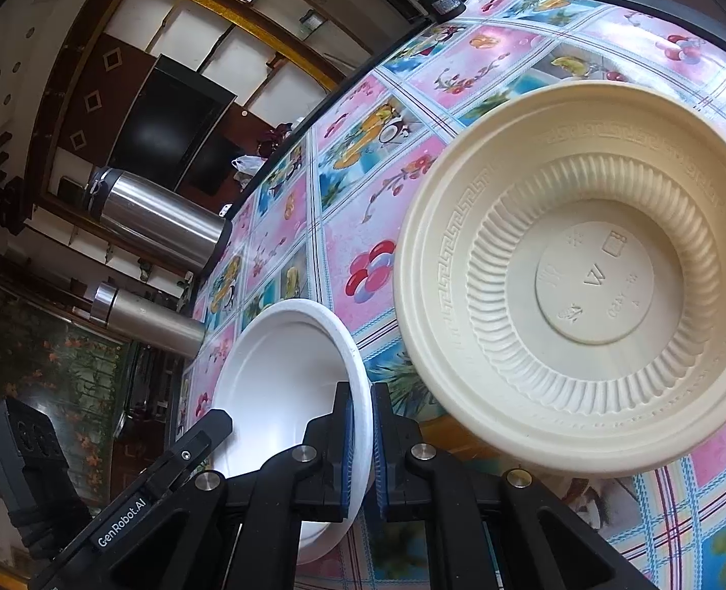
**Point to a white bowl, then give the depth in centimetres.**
(278, 383), 17.6 centimetres

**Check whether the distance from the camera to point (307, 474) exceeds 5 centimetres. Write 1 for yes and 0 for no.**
1

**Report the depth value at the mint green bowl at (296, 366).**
I don't see the mint green bowl anywhere in the frame.

